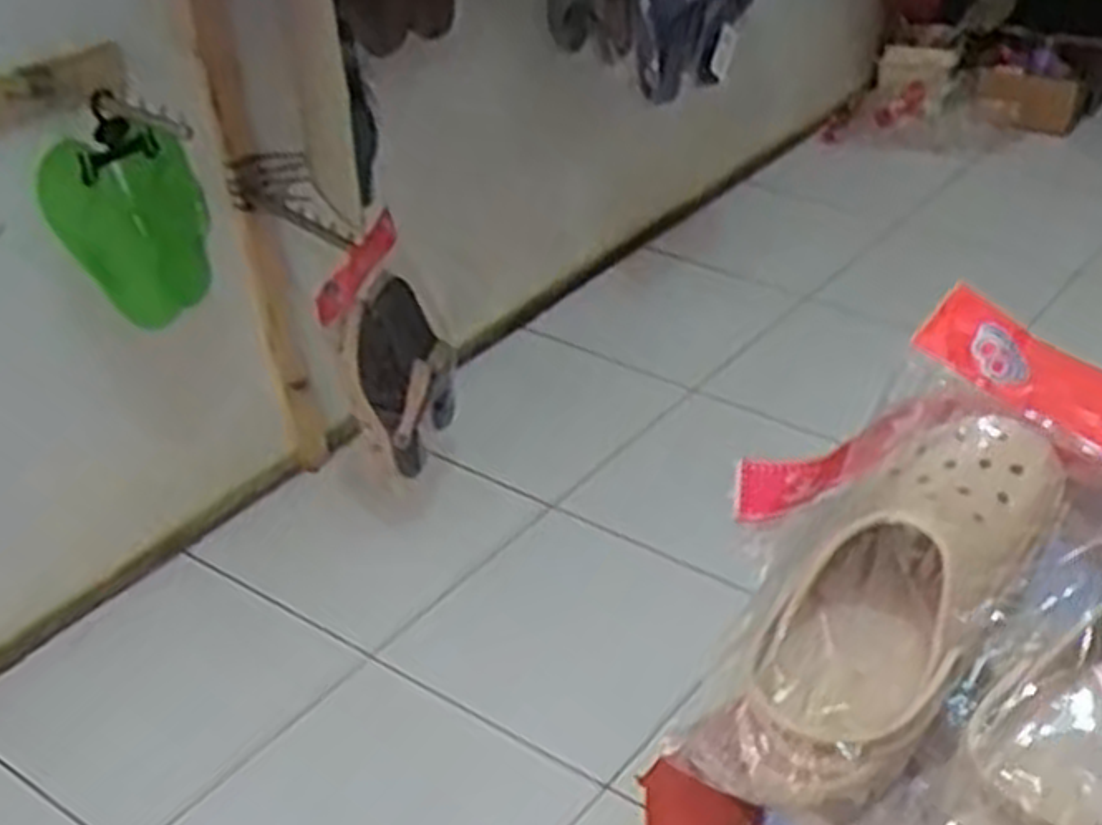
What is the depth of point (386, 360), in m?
1.64
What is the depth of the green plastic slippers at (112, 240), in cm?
148.3
